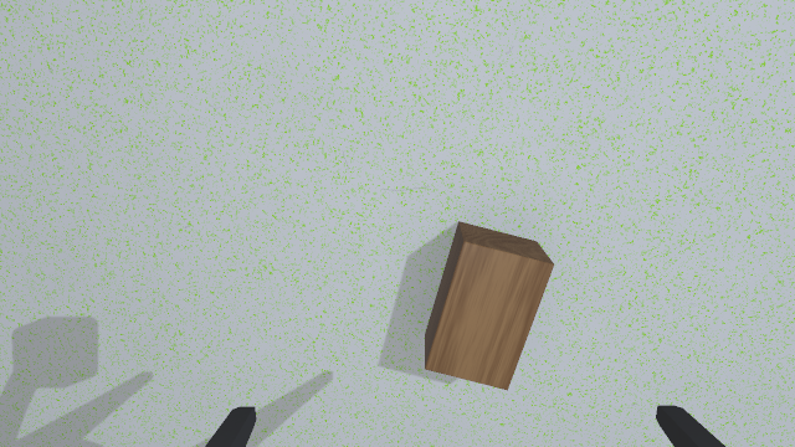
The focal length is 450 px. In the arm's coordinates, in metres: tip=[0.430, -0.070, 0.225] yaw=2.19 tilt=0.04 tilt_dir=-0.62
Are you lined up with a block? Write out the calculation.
Block: at (486, 306)
Where the gripper would land: (438, 236)
Gap right in the picture: about 0.022 m
Gap up in the picture: about -0.024 m
Picture right, in the arm's axes = (cos(yaw), sin(yaw)) = (cos(2.19), sin(2.19)) = (-0.580, 0.814)
Picture up, in the arm's axes = (-sin(yaw), cos(yaw)) = (-0.814, -0.580)
Move = gap right * picture right + gap up * picture up = 0.022 * (-0.580, 0.814) + (-0.024) * (-0.814, -0.580) = (0.007, 0.032) m
Target = tip + move = (0.430, -0.070) + (0.007, 0.032) = (0.437, -0.038) m
Distance to move = sqrt(0.007^2 + 0.032^2) = 0.033 m
Lined up (within 0.02 m)? 0.033 >= 0.02, so no
